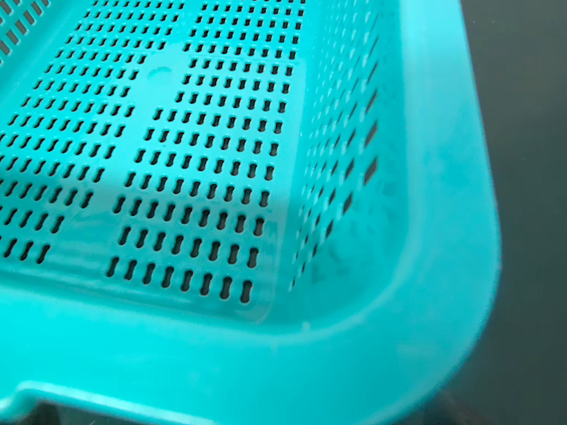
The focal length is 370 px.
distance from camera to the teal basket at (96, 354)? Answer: 4.9 cm
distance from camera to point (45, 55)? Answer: 24.0 cm
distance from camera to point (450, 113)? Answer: 7.7 cm
